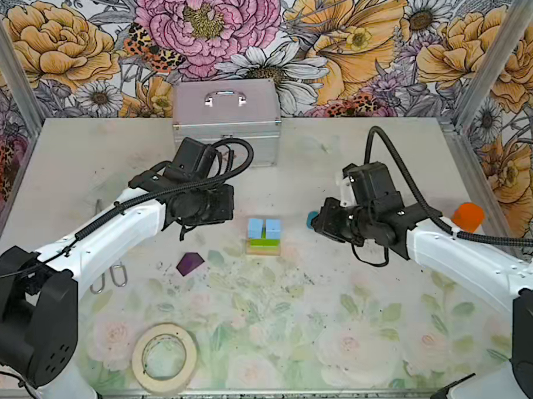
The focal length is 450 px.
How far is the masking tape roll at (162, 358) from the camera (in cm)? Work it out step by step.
Physical size ≈ 12.6 cm
Opposite edges: (138, 334), (187, 383)
Size in pixels = √((187 - 138)² + (383 - 334)²) = 69 px
Depth = focal length × physical size / size in pixels = 450 × 12.6 / 69 = 82.2 cm
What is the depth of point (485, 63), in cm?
112.9
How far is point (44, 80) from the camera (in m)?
1.15
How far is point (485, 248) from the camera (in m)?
0.55
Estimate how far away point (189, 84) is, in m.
1.15
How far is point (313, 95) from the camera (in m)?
1.21
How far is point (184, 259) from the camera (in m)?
0.95
